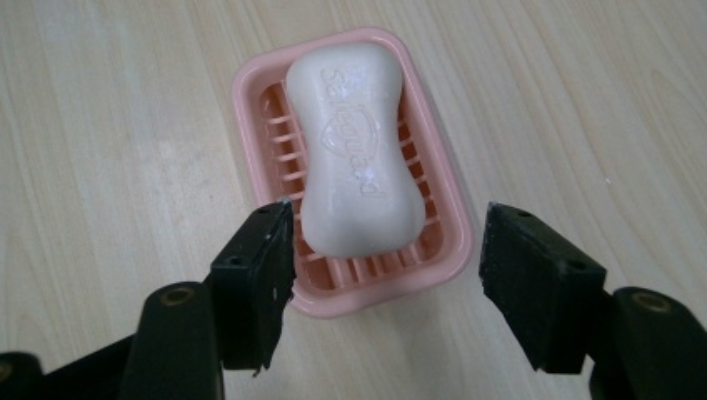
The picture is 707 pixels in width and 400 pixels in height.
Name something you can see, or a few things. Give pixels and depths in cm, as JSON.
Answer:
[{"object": "pink slatted soap dish", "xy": [434, 180], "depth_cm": 15.7}]

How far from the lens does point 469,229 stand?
147 millimetres

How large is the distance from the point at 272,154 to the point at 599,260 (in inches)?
6.53

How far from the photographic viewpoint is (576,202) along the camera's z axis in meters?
0.183

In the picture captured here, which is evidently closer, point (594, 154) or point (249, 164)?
point (249, 164)

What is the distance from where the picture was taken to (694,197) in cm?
18.3

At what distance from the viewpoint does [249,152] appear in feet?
0.508

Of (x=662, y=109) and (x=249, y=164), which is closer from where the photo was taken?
(x=249, y=164)

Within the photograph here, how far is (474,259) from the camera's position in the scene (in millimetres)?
179

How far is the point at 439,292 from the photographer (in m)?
0.176

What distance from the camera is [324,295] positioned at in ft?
0.468

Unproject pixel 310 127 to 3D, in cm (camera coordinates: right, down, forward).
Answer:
(-1.6, -2.9, 14.3)

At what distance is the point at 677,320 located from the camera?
0.197ft

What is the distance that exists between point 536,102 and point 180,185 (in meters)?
0.192

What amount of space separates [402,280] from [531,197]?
87 mm

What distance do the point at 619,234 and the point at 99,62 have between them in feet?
0.951

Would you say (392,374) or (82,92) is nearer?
(392,374)

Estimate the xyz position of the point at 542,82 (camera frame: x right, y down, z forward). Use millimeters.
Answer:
(103, -64, 194)
